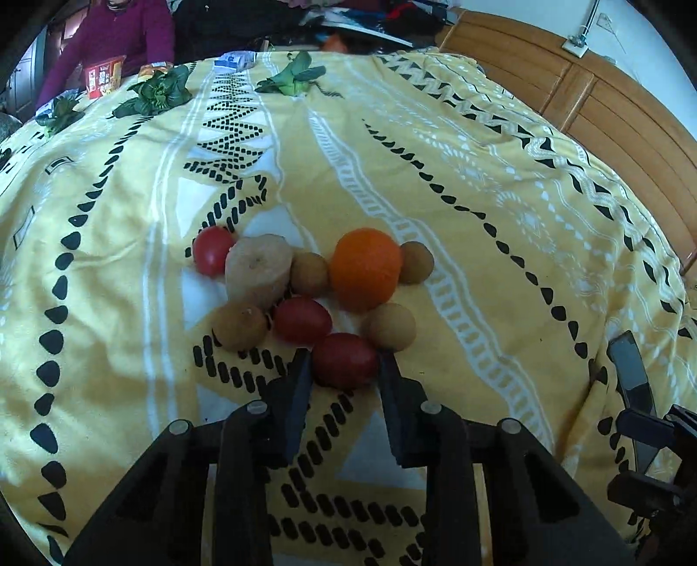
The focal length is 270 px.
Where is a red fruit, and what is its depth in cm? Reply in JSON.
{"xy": [344, 360], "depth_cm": 10.9}
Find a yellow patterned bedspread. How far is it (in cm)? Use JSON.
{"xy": [553, 260], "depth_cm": 20.6}
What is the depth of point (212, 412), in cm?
9.6
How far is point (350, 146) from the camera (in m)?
0.249
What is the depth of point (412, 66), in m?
0.579
